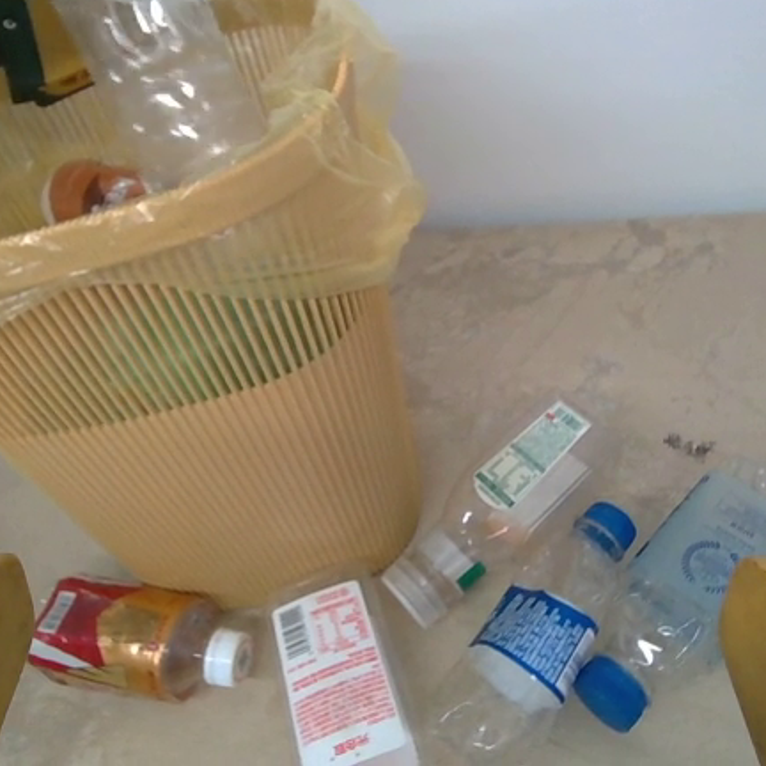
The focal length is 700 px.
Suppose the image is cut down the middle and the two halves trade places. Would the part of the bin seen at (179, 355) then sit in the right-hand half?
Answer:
yes
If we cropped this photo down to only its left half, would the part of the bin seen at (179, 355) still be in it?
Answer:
yes
